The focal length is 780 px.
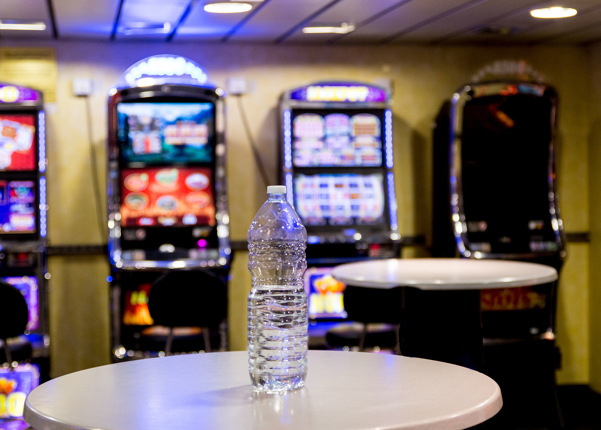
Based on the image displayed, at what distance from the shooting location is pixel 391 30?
5.34 metres

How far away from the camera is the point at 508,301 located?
16.7ft

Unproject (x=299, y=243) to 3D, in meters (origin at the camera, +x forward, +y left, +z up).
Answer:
(2.18, 0.00, -0.08)

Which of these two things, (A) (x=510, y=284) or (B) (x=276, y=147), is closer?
(A) (x=510, y=284)

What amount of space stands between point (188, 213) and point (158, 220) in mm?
197

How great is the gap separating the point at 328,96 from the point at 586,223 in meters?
2.35

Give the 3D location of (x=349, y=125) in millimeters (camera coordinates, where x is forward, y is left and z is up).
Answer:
(5227, -326, 591)

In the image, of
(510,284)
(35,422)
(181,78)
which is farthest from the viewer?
(181,78)

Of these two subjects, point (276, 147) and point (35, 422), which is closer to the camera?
point (35, 422)

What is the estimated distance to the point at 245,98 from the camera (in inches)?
225

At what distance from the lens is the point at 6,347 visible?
13.6ft

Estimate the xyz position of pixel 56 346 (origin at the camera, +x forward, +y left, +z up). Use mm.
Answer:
(5440, 1705, -917)

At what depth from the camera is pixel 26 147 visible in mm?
4732

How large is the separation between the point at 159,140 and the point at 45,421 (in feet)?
11.5

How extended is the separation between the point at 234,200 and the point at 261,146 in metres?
0.44

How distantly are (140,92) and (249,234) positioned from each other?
2814mm

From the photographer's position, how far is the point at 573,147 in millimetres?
5995

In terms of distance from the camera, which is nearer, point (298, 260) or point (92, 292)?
point (298, 260)

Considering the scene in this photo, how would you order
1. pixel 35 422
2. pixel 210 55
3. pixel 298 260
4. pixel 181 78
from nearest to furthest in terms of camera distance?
pixel 35 422, pixel 298 260, pixel 181 78, pixel 210 55

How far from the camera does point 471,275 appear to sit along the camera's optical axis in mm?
3234

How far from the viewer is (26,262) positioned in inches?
179

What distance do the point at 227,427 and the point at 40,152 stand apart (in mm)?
3684

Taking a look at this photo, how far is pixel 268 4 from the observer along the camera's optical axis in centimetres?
449
